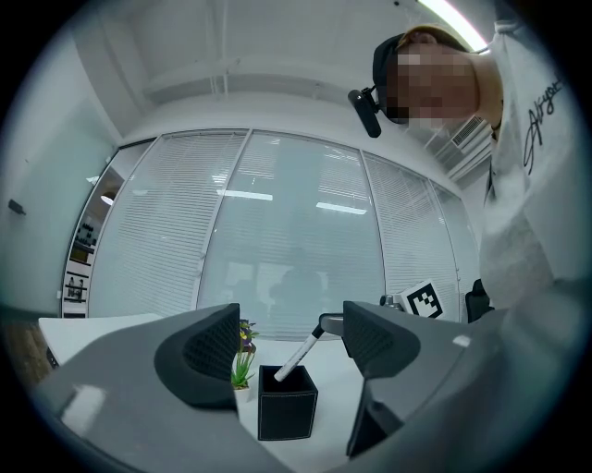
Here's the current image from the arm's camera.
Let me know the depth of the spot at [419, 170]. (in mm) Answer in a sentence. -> The spot at [419, 170] has a depth from the camera of 1388 mm.
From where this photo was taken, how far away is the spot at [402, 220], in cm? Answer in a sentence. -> The spot at [402, 220] is at a depth of 101.5 cm.
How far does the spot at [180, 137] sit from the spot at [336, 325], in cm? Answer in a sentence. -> The estimated distance from the spot at [180, 137] to the spot at [336, 325] is 189.0 cm.
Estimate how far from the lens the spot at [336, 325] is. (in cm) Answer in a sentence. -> The spot at [336, 325] is at a depth of 18.4 cm.
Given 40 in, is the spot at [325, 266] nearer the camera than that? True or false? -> True
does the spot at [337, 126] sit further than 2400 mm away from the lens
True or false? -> False
